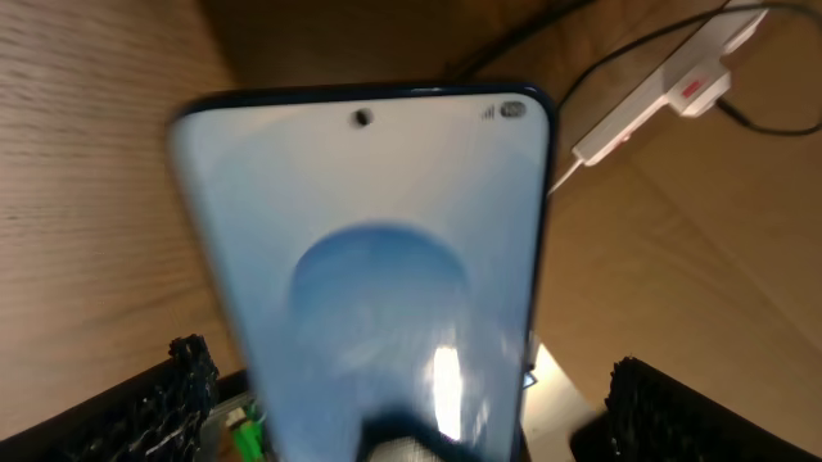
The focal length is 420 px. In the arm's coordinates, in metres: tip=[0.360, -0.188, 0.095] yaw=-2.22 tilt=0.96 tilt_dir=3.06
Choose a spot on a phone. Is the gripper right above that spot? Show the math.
Phone: at (364, 190)
Spot straight below the gripper: (359, 308)
Gap right in the image ≈ 0.016 m
Gap up in the image ≈ 0.021 m
Image right, in the arm's axes = (cos(yaw), sin(yaw)) = (cos(-2.22), sin(-2.22)) = (-0.605, -0.797)
Image up, in the arm's axes = (-sin(yaw), cos(yaw)) = (0.797, -0.605)
Move = gap right · image right + gap up · image up = 0.016 · (-0.605, -0.797) + 0.021 · (0.797, -0.605) = (0.007, -0.025) m
Goal = tip + move = (0.360, -0.188) + (0.007, -0.025) = (0.367, -0.213) m
Distance to move = √(0.007² + (-0.025)²) = 0.026 m
Lined up (within 0.02 m)? 0.026 ≥ 0.02, so no
